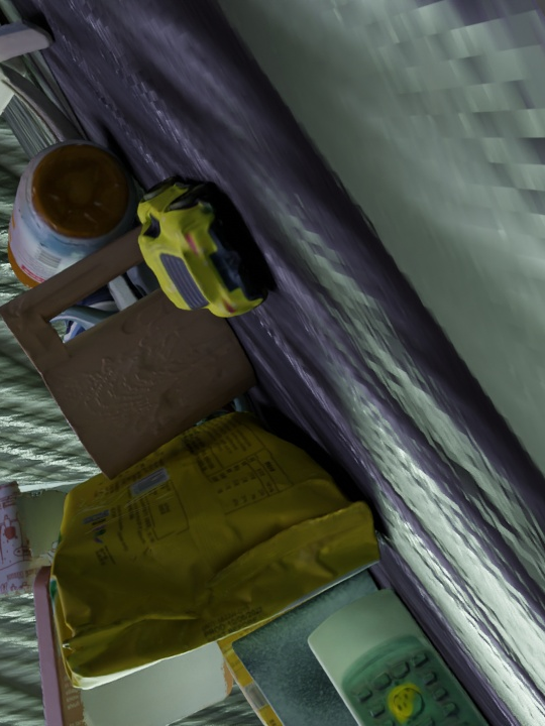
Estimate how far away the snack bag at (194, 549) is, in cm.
51.8
